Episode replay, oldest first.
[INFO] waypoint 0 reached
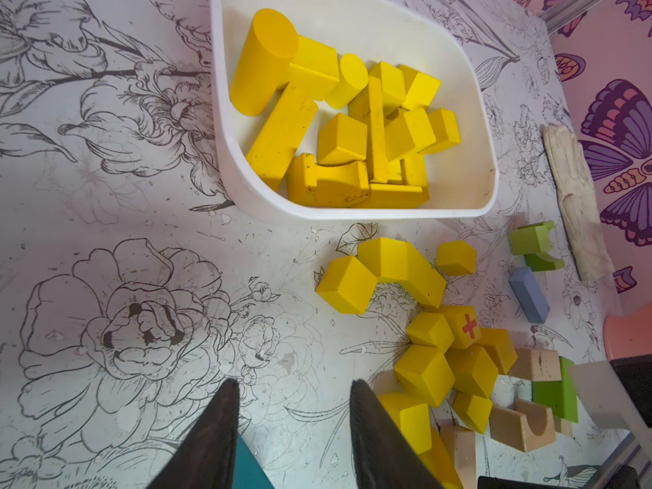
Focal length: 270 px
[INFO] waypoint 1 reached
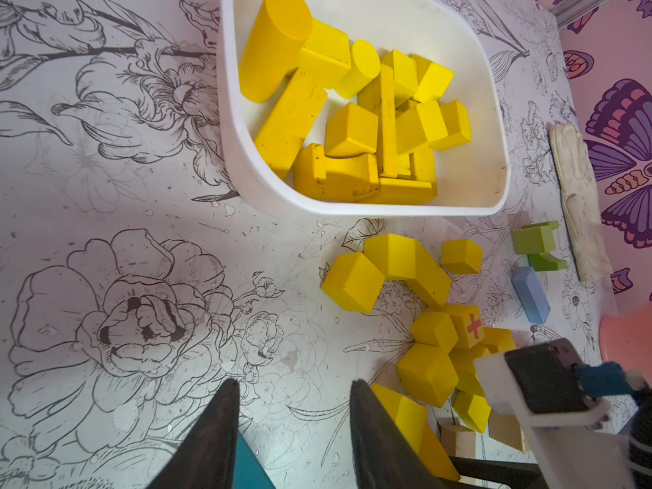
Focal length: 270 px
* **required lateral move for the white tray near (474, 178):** right
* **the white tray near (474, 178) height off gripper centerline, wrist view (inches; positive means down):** -0.9
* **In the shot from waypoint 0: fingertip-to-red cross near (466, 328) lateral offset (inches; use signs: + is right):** +6.0
